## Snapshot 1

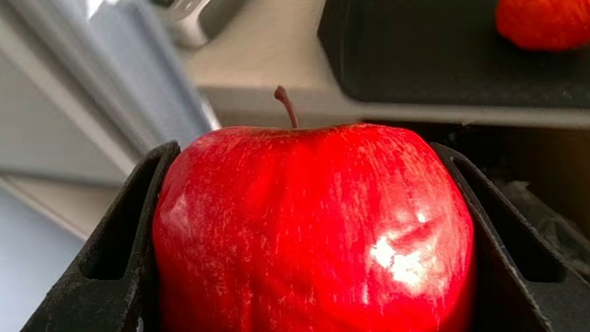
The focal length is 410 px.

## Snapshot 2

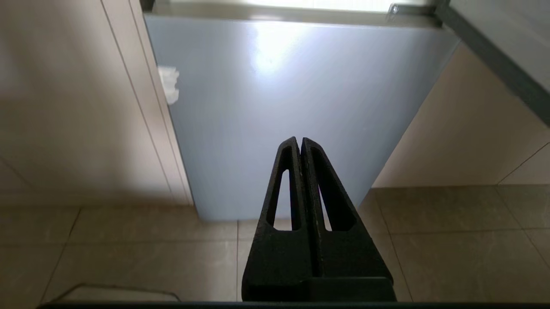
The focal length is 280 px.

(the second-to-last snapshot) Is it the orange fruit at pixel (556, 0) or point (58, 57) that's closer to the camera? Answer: point (58, 57)
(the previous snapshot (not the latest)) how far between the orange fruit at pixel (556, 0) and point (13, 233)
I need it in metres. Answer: about 0.927 meters
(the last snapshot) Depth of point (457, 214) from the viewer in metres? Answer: about 1.191 meters
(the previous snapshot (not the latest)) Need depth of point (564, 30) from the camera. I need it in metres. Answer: about 0.344 meters
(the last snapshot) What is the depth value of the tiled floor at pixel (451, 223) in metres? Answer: about 1.164 meters
